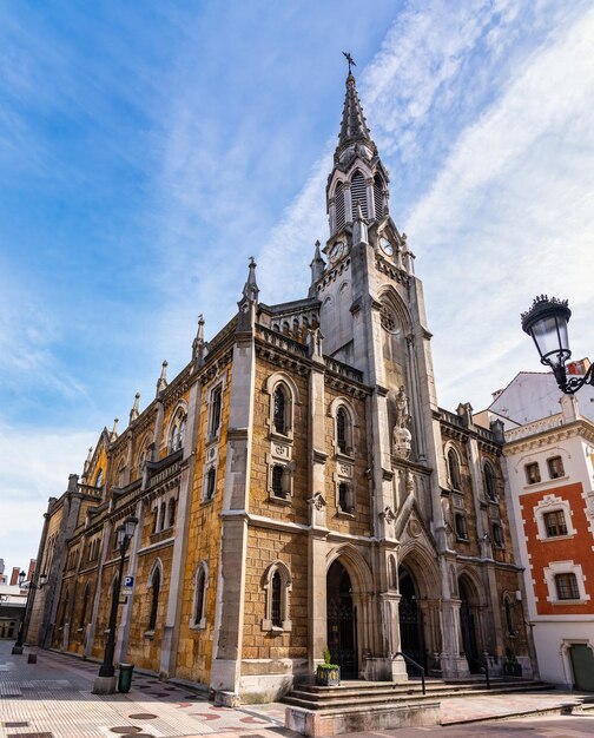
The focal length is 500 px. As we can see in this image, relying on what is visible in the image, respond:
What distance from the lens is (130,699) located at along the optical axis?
14.2 metres

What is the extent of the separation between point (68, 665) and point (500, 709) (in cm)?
1918

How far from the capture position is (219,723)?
12.1 m

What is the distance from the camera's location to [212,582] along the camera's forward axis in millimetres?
17219

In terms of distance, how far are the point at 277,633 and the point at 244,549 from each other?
3049 millimetres

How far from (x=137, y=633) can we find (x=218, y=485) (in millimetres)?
9594

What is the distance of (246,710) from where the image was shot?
14.1 meters

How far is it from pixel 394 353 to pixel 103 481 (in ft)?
92.2

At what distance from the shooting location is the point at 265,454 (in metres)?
19.1

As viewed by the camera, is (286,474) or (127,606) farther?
(127,606)

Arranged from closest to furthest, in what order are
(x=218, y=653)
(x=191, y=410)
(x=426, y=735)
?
1. (x=426, y=735)
2. (x=218, y=653)
3. (x=191, y=410)

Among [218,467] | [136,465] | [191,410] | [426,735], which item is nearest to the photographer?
[426,735]

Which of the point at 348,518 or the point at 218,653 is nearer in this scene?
the point at 218,653

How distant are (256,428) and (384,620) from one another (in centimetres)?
904

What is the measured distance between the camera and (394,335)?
94.2 feet

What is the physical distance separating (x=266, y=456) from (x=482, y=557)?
45.7 ft

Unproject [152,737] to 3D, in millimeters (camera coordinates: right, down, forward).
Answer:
(-2917, 7440, 10164)

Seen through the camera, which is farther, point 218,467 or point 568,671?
point 568,671

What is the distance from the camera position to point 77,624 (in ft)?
109

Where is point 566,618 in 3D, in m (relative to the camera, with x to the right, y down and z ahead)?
(13.31, 12.32, 24.88)

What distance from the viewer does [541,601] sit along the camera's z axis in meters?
26.3

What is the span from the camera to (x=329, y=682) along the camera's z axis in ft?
52.3

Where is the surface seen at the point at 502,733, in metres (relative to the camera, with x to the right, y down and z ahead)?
(4.97, 8.82, 12.16)
